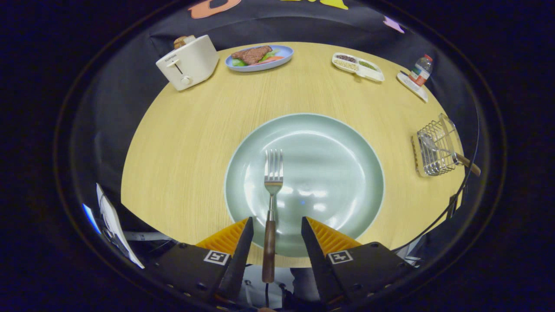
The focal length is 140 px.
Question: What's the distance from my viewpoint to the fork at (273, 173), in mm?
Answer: Estimated at 180 mm.

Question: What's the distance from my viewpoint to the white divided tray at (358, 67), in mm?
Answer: Estimated at 262 mm.

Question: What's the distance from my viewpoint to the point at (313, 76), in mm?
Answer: Estimated at 269 mm.

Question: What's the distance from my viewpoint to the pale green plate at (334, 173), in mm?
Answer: Estimated at 176 mm.

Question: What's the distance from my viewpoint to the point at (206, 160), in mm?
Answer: Estimated at 201 mm.

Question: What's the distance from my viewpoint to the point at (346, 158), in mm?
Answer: Estimated at 180 mm.

